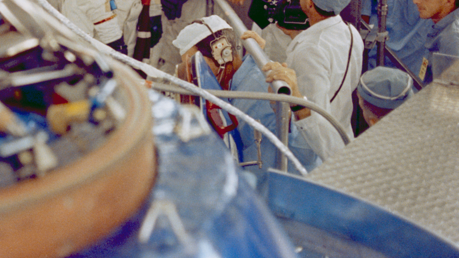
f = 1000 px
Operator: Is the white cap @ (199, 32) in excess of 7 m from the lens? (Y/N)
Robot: N
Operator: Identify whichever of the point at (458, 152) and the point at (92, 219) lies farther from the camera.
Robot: the point at (458, 152)
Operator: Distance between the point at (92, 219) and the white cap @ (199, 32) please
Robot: 2.40 m
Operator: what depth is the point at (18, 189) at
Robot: 1.82 m
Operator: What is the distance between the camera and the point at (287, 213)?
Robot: 2.40 m
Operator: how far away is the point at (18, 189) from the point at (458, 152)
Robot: 1.43 m
